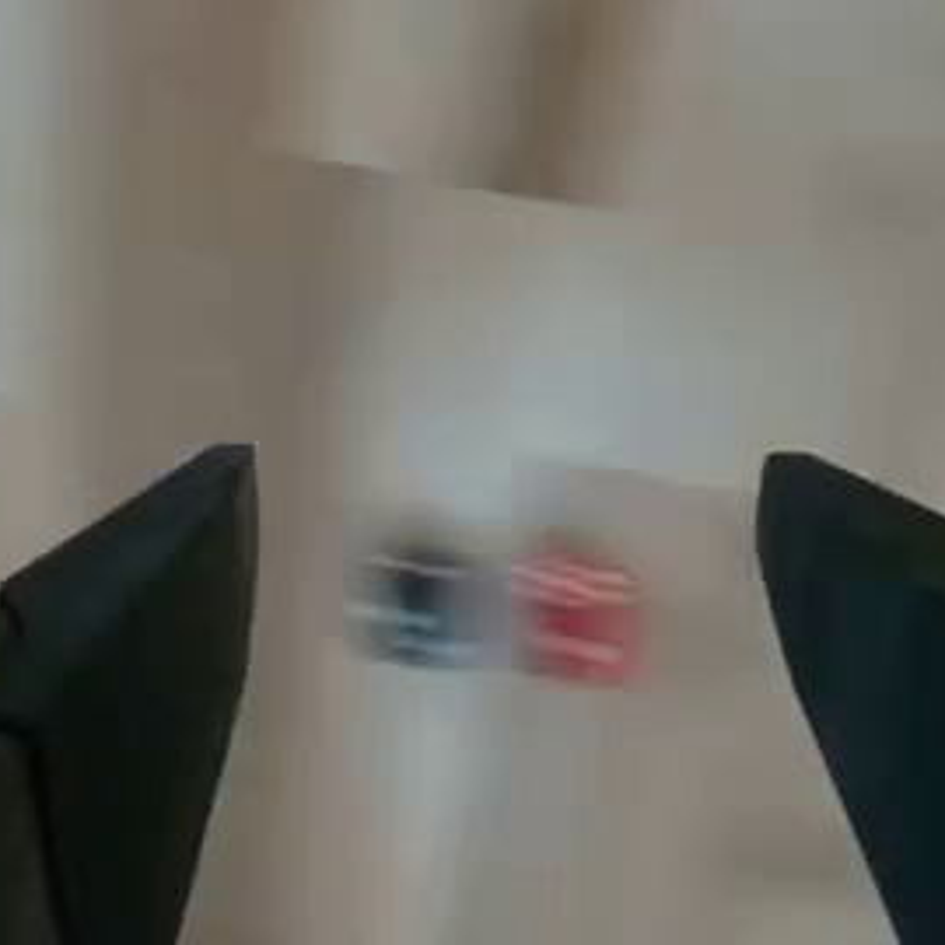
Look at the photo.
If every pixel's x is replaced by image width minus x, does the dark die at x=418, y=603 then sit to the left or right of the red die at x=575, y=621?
Right.
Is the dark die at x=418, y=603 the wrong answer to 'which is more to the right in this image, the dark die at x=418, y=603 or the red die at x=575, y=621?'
Yes.
